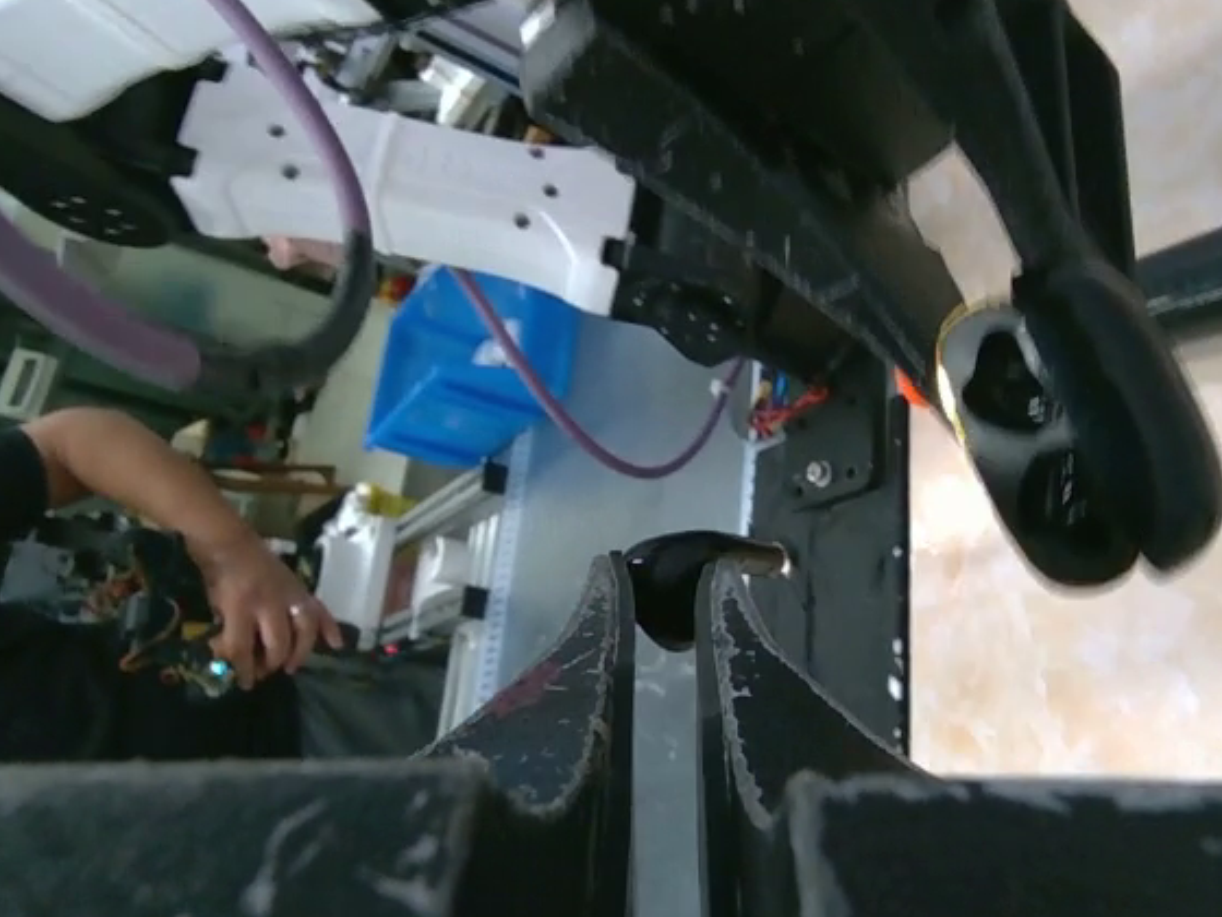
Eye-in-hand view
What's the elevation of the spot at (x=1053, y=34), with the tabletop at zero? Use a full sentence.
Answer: The spot at (x=1053, y=34) is 195 millimeters above the tabletop.
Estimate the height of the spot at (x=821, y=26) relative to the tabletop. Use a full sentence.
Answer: The spot at (x=821, y=26) is 236 millimeters above the tabletop.
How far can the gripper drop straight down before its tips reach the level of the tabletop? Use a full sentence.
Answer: The tool tip's height over the tabletop is 241 millimeters.
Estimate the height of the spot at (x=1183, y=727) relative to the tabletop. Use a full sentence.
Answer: Relative to the tabletop, the height of the spot at (x=1183, y=727) is 0 millimeters.
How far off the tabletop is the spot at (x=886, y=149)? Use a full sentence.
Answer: Relative to the tabletop, the height of the spot at (x=886, y=149) is 204 millimeters.
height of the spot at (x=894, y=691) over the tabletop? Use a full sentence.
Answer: Relative to the tabletop, the height of the spot at (x=894, y=691) is 0 millimeters.
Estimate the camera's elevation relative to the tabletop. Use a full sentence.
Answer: The camera is 320 millimeters above the tabletop.
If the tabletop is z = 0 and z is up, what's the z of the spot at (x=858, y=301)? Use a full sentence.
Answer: The spot at (x=858, y=301) is 212 millimeters above the tabletop.
